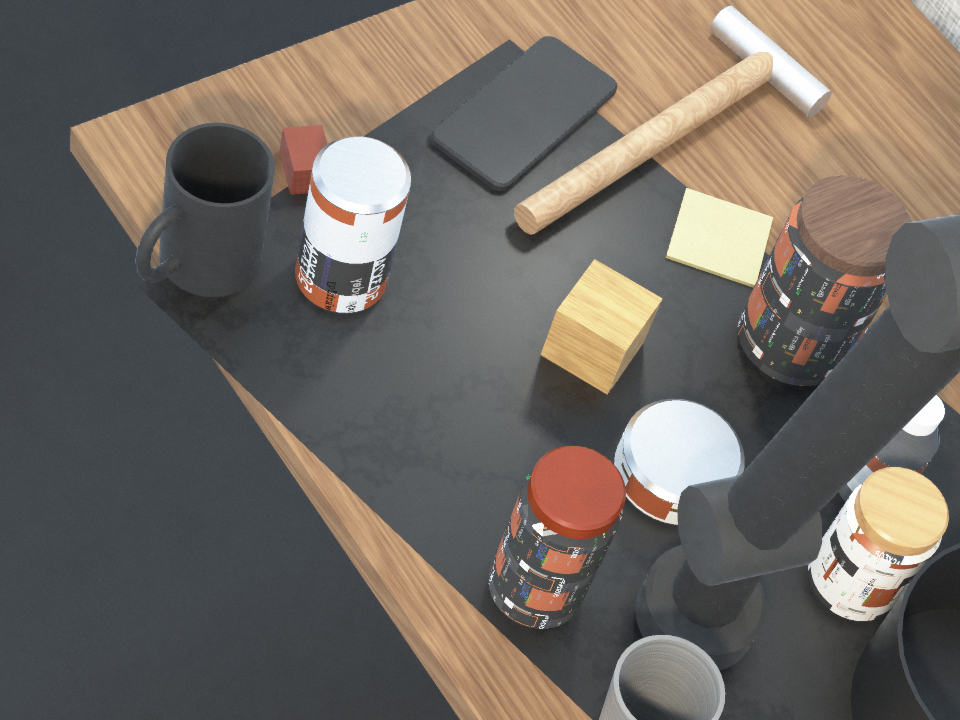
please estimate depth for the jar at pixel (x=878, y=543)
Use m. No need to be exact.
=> 1.3
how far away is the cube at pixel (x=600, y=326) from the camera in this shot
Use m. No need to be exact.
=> 1.4
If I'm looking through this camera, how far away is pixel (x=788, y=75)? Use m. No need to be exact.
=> 1.6
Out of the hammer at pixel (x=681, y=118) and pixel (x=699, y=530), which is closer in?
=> pixel (x=699, y=530)
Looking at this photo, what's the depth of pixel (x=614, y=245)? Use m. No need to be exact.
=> 1.5
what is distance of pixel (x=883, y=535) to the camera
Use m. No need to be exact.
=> 1.3
